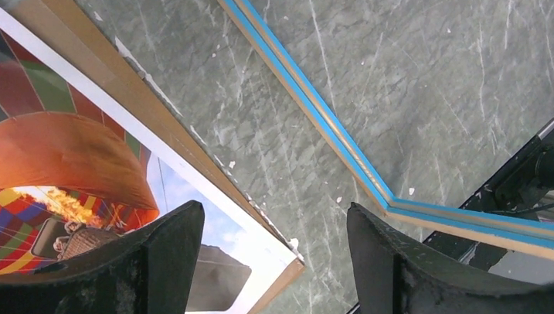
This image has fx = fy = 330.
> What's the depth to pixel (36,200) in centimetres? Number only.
33.7
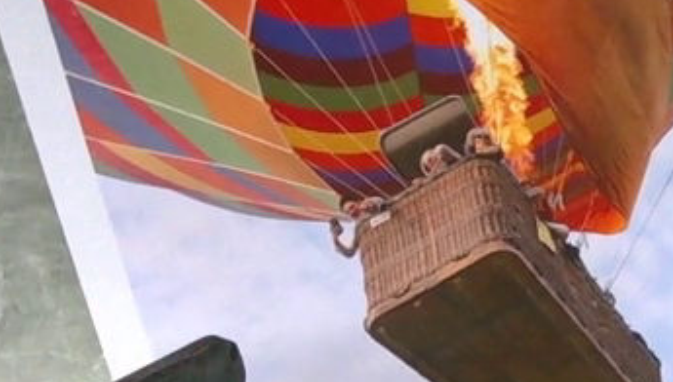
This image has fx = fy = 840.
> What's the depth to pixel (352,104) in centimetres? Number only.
35.7
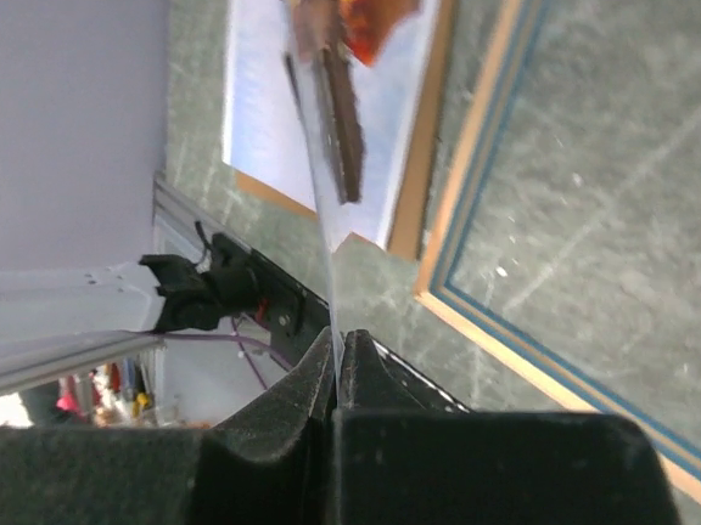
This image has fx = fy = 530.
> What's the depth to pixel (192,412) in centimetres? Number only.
93.5
